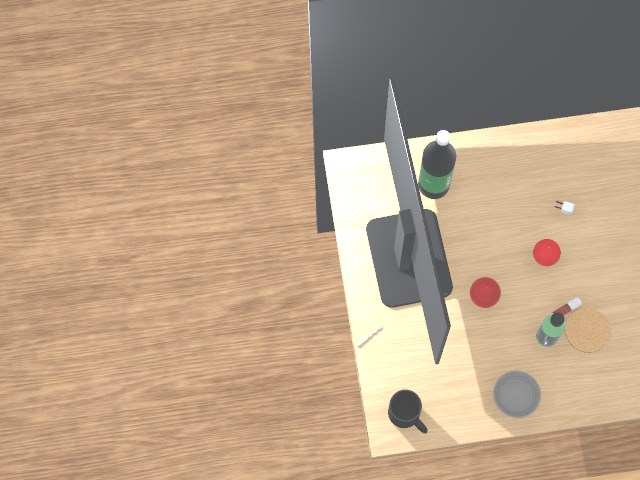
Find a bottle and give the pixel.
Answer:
[437,167]

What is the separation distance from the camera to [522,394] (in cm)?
315.7

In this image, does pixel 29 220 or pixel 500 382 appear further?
pixel 29 220

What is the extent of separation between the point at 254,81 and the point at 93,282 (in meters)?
0.820

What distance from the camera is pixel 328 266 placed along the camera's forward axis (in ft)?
13.901

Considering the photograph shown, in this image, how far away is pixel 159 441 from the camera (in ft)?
13.379

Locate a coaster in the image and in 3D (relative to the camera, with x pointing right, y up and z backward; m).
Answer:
[588,330], at (0.618, -0.208, -3.201)

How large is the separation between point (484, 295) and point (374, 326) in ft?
0.864

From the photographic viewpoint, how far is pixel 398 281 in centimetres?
323.5

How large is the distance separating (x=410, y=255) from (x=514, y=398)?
15.81 inches

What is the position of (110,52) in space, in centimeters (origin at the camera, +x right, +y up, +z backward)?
(-67.2, 60.2, -446.5)

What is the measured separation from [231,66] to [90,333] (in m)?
0.966

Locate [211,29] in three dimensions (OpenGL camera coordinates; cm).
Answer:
(-35.0, 67.9, -448.6)

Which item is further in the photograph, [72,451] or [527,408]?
[72,451]

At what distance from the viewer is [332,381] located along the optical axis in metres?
4.128

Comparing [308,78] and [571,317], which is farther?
[308,78]

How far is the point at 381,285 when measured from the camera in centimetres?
323.3

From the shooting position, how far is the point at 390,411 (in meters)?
3.071

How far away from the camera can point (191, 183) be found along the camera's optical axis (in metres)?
4.324
